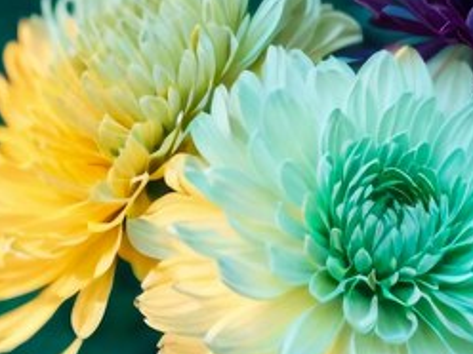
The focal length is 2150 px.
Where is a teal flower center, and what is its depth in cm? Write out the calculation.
Position in the image: (378, 233)
Edges: (372, 330), (384, 143)
Size in the image = sqrt((384 - 372)**2 + (330 - 143)**2) = 187 px
Actual size ~ 3.9 cm
Distance = focal length * actual size / size in the image = 2150 * 3.9 / 187 = 44.8 cm
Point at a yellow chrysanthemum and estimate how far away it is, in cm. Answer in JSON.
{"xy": [109, 120], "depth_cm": 45.8}
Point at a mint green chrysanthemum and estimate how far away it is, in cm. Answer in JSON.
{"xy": [374, 265], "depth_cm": 44.3}
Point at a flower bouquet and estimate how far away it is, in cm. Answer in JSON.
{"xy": [334, 238], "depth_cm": 44.1}
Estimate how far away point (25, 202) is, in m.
0.48
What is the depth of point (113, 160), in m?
0.47
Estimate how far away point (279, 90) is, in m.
0.44
